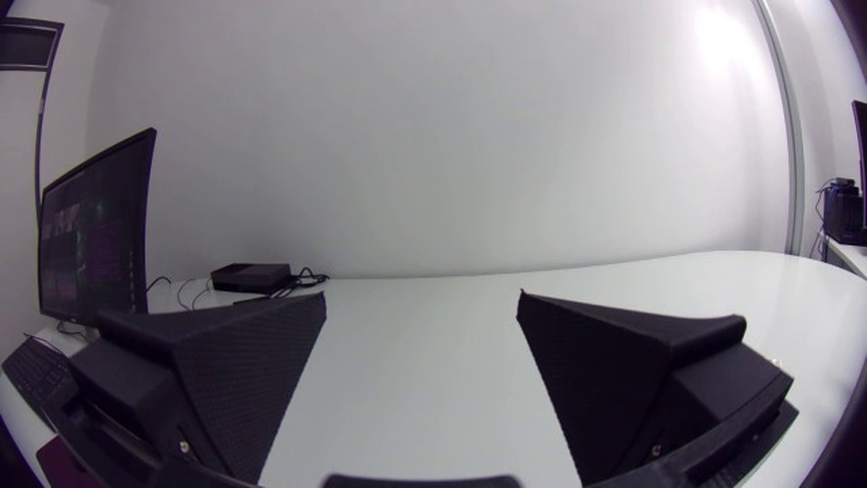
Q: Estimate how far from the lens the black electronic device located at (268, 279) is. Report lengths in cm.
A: ~72.6cm
